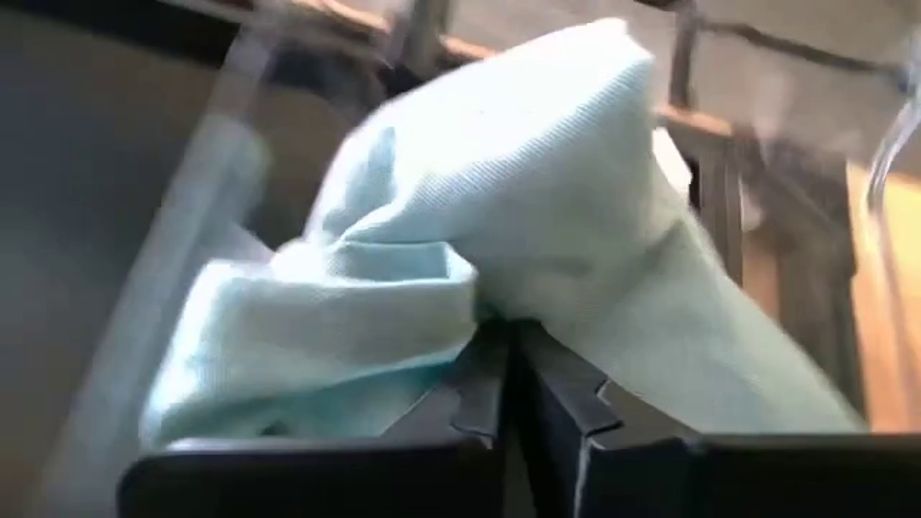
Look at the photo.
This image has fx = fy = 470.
Does the pale mint towel near (475, 294) lie closer than 0.33 in to the tips of the claw? True or false? Answer: false
